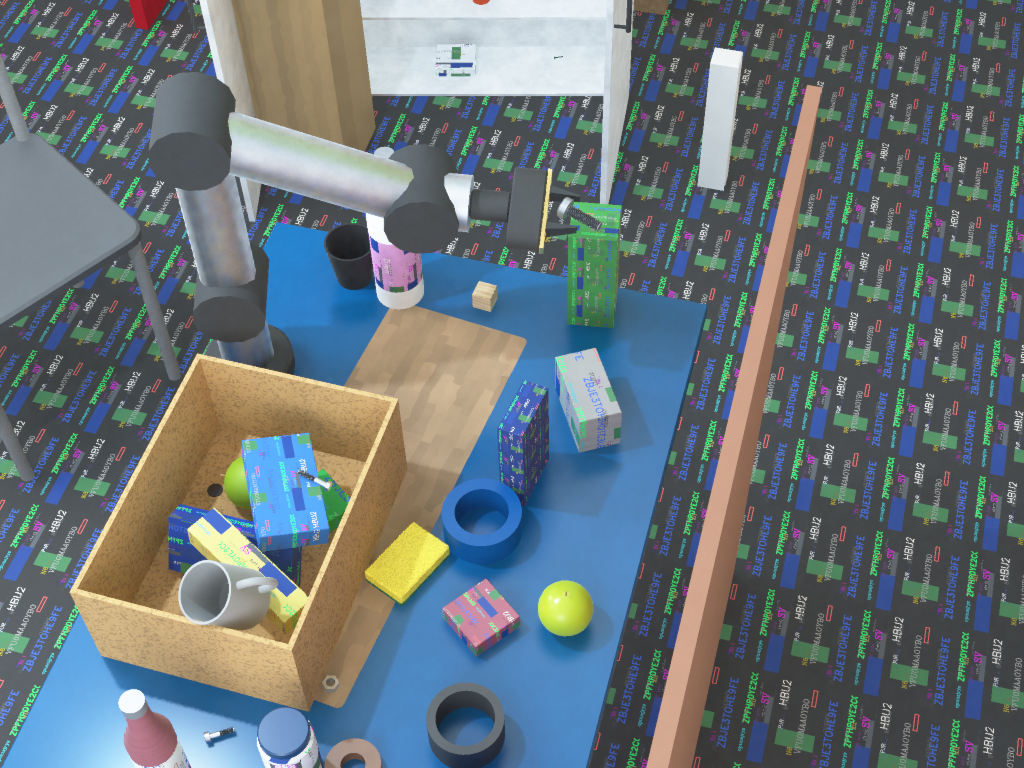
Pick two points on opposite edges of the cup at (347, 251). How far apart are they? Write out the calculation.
True size ~ 10.4 cm
Endpoints: (344, 224), (353, 289)
Size in pixels = sqrt((353 - 344)**2 + (289 - 224)**2) = 66 px
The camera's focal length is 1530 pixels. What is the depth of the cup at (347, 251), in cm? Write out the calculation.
Distance from the camera = focal length * true size / size in pixels = 1530 * 10.4 / 66 = 241.1 cm
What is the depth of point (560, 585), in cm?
204.2
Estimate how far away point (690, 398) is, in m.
3.31
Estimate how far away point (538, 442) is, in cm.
215.4
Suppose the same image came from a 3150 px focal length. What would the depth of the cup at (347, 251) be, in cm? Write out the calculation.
Distance from the camera = focal length * true size / size in pixels = 3150 * 10.4 / 66 = 496.4 cm
